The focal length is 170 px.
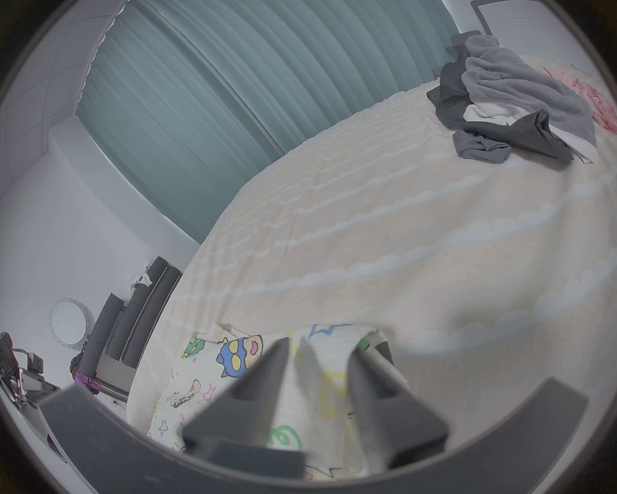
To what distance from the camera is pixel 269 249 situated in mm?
295

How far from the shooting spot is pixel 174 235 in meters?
1.764

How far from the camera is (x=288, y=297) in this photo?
0.635 feet

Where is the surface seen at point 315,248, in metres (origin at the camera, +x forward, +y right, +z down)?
(0.223, 0.010, 0.002)

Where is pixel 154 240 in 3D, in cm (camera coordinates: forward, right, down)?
(155.8, -177.0, -8.3)

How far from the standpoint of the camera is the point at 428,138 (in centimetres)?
23.4

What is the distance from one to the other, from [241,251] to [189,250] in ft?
6.703

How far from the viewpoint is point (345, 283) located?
161mm

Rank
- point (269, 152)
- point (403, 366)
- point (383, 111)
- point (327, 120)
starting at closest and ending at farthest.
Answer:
point (403, 366) < point (383, 111) < point (327, 120) < point (269, 152)

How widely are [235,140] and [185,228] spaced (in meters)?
1.319

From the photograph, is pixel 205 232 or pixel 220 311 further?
pixel 205 232

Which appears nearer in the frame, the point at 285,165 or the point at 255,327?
the point at 255,327

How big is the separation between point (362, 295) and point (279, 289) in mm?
110

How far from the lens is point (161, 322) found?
45.5 centimetres

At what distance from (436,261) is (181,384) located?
0.298 m

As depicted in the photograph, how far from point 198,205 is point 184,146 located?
0.628 metres

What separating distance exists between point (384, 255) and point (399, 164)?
0.575ft

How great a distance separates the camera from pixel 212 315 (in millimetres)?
267

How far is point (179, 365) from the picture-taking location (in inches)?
6.20

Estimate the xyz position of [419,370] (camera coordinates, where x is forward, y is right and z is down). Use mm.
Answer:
(81, 70, 78)

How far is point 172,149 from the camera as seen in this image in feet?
3.821

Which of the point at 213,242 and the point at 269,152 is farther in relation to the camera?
the point at 269,152

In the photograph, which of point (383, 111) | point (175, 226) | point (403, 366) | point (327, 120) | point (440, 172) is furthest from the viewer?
point (175, 226)
